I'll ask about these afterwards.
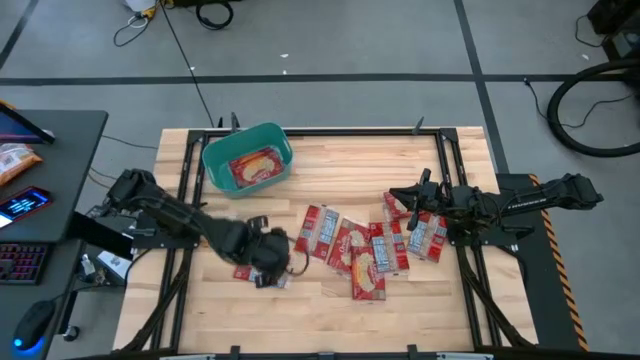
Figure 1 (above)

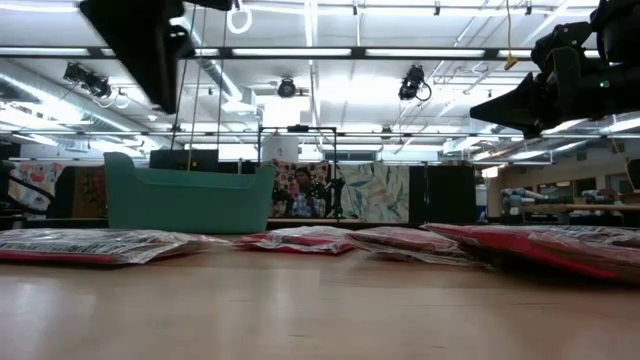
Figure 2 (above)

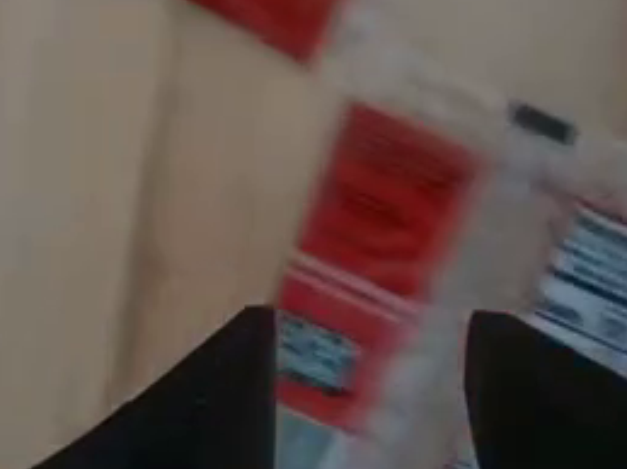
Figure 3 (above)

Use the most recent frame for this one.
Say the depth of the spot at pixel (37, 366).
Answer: It's roughly 24.7 cm from the lens.
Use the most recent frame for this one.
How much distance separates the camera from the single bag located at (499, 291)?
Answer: About 21.9 cm from the camera.
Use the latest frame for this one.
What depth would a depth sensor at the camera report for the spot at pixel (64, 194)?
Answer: About 24.0 cm.
